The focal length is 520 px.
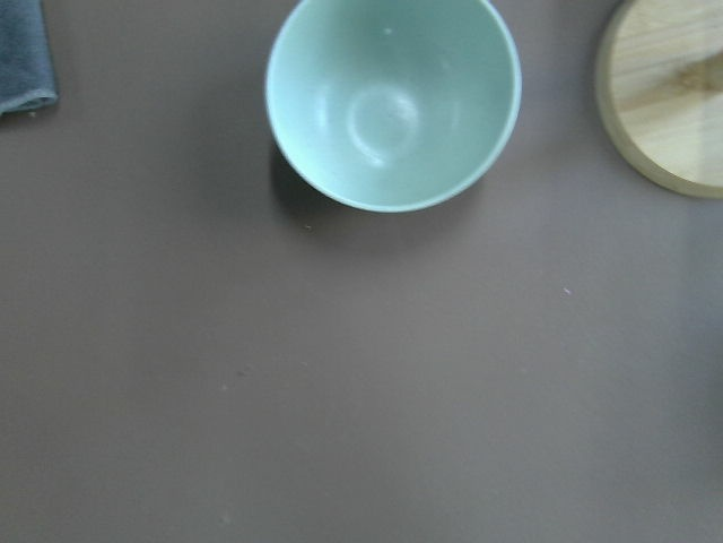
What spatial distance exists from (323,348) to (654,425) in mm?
212

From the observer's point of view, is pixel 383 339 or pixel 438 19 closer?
pixel 438 19

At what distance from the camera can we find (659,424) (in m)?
0.32

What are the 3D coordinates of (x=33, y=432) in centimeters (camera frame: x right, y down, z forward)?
(-21.1, 10.4, 33.4)

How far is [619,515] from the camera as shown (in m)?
0.32

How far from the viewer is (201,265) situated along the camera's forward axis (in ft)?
1.10

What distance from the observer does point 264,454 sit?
0.33 meters

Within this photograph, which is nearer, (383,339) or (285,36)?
(285,36)

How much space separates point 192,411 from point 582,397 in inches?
9.66

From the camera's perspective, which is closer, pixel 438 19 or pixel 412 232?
pixel 438 19

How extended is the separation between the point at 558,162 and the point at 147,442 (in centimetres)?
31.6

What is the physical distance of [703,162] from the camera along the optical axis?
0.32m

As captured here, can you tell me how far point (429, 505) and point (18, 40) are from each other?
0.40m

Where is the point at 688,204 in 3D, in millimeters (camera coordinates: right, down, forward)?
(205, -41, 328)

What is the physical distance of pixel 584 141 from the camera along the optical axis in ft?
1.08

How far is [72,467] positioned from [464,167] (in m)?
0.31

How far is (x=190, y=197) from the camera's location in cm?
33.7

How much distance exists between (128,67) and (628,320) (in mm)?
359

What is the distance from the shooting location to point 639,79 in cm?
32.1

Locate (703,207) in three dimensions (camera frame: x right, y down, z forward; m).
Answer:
(0.214, -0.039, 0.328)

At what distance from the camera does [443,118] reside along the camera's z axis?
317 mm
